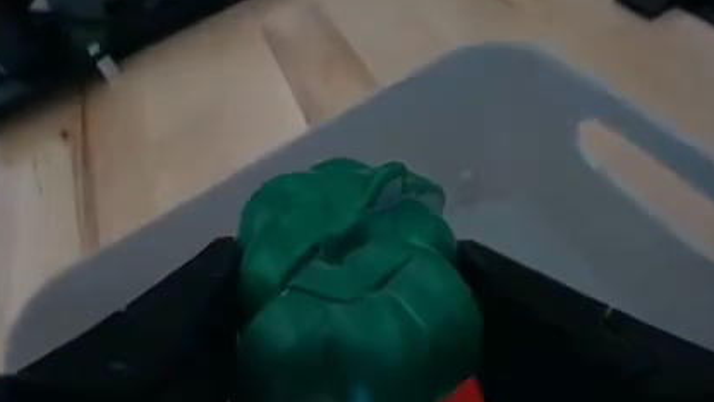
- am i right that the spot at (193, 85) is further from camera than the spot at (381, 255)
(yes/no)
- yes
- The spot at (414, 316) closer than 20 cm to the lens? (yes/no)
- yes
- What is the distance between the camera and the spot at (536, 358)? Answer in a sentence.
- Its depth is about 7.9 cm.
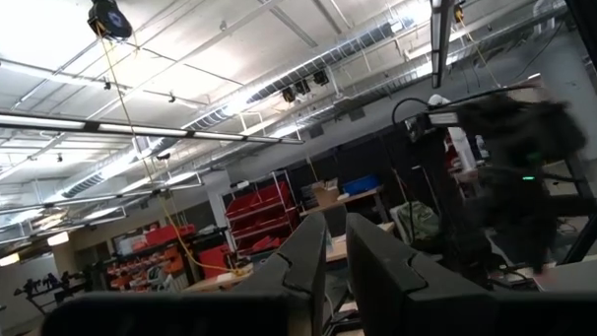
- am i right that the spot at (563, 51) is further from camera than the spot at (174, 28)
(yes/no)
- yes
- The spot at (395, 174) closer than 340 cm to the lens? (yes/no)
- no
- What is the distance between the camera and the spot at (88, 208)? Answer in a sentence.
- Its depth is about 515.9 cm.
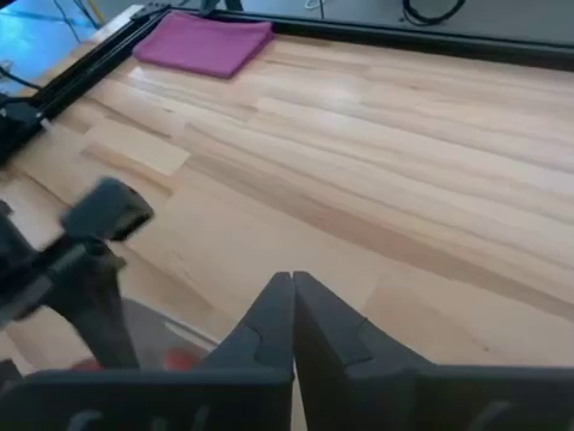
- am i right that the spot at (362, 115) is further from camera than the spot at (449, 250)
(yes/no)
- yes
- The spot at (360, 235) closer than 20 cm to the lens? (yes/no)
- no
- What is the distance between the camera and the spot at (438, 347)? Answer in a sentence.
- Its depth is about 28.0 cm.
